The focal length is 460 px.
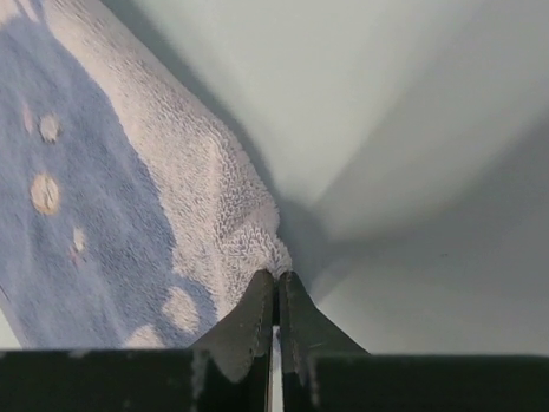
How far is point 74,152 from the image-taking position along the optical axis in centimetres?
22.4

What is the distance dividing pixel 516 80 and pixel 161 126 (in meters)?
0.127

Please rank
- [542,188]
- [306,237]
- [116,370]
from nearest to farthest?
[116,370] < [542,188] < [306,237]

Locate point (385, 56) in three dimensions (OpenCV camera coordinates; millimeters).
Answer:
(33, -45, 135)

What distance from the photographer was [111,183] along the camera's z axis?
0.695ft

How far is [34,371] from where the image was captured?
0.032 m

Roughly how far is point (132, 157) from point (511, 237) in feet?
0.494

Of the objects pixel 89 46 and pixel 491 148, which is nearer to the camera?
pixel 491 148

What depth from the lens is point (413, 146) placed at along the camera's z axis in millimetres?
136

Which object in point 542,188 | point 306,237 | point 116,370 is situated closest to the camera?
point 116,370

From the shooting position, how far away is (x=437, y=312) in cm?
14.2

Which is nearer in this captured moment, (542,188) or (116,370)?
(116,370)

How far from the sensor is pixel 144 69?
0.594 ft

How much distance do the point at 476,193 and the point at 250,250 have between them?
0.079 metres

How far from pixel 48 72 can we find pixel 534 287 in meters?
0.223

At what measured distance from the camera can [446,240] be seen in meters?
0.136

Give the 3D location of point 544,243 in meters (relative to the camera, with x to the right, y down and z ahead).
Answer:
(0.073, 0.010, 0.121)

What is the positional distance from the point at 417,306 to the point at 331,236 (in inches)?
1.44

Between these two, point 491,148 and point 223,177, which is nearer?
point 491,148

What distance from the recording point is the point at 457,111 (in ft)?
0.416

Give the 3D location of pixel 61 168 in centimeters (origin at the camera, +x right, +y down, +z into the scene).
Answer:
(-11.0, -2.0, 23.5)

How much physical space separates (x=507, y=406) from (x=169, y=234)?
6.89 inches

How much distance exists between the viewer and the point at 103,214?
0.727 ft
